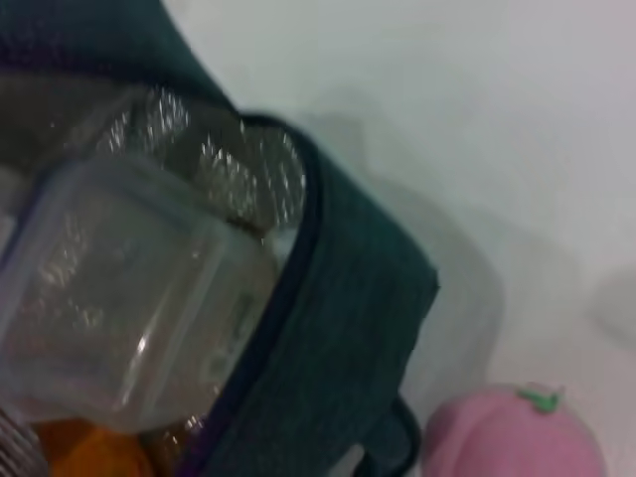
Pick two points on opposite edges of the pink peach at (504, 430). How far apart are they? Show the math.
Real size ≈ 6.1 cm
Endpoints: (424, 430), (590, 430)
Size in the image = 590 − 424 = 166 px
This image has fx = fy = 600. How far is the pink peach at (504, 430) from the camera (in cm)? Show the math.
Depth = focal length × real size ÷ size in the image = 600 × 6.1 ÷ 166 = 22.0 cm
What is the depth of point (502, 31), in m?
0.34
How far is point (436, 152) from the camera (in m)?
0.32
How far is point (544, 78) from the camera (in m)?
0.32
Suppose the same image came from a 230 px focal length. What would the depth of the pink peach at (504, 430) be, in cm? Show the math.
Depth = focal length × real size ÷ size in the image = 230 × 6.1 ÷ 166 = 8.5 cm
